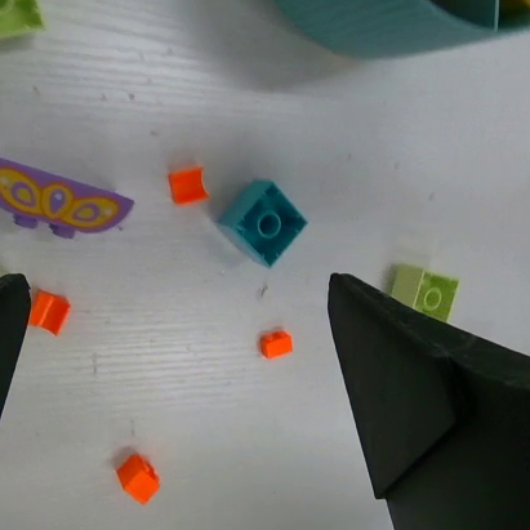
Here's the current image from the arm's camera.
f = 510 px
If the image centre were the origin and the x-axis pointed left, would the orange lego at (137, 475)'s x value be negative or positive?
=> positive
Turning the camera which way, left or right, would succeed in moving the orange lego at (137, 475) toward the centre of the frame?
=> left
